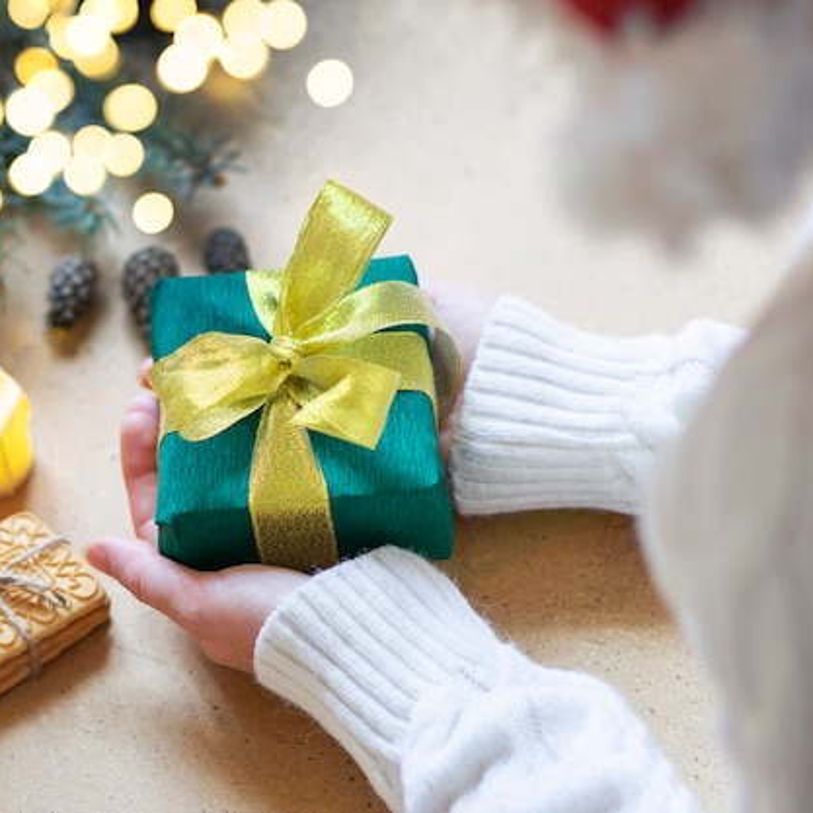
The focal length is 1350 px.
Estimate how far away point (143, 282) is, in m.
0.921
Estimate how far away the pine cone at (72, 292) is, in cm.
92.5
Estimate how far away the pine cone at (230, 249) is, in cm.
94.1
